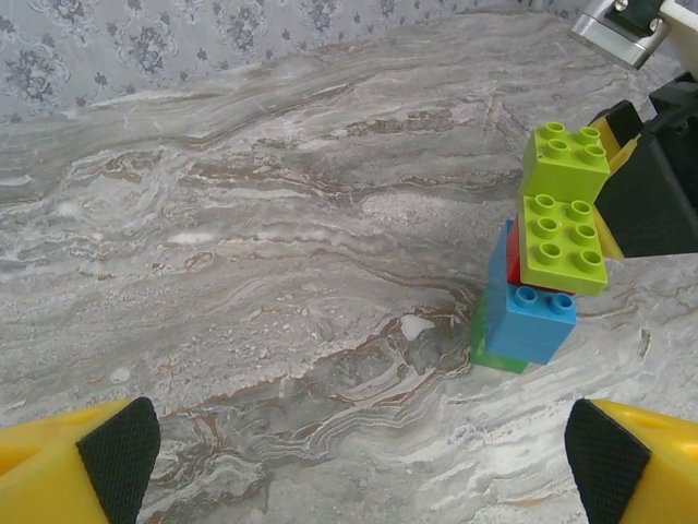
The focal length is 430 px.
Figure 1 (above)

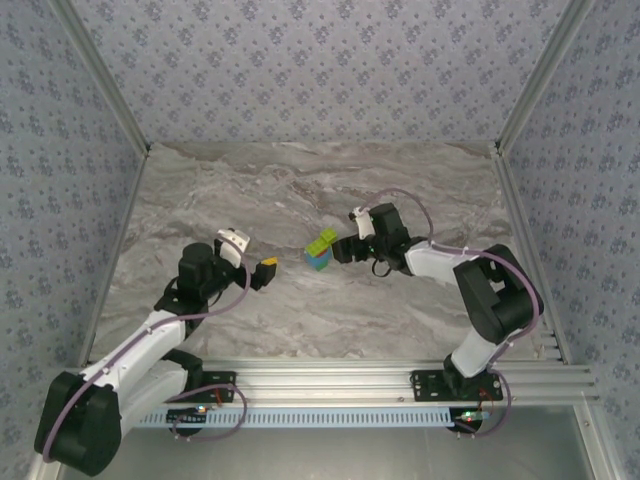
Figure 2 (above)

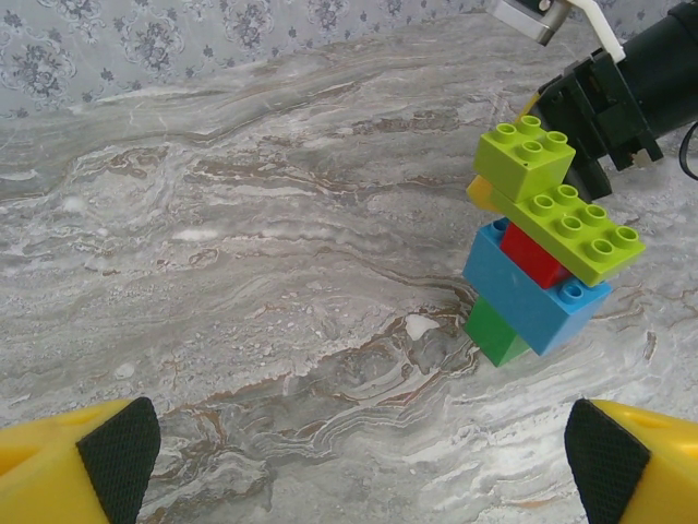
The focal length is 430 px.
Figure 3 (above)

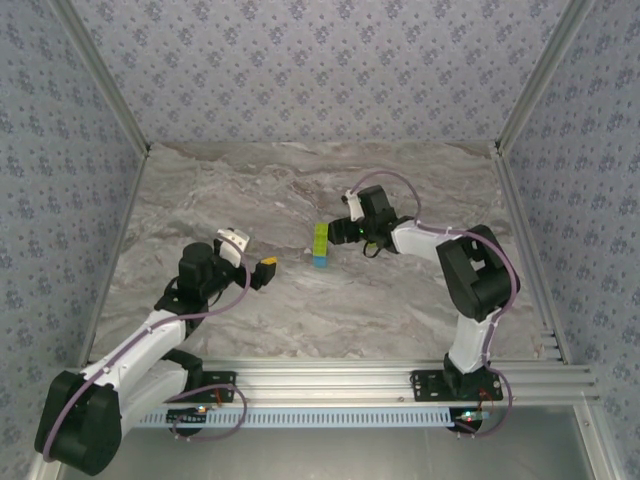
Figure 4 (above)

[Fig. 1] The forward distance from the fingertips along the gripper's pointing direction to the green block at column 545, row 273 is 3.5 inches.
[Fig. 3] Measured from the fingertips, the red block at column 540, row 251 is 5.4 inches away.
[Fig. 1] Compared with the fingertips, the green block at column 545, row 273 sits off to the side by 3.0 inches right.
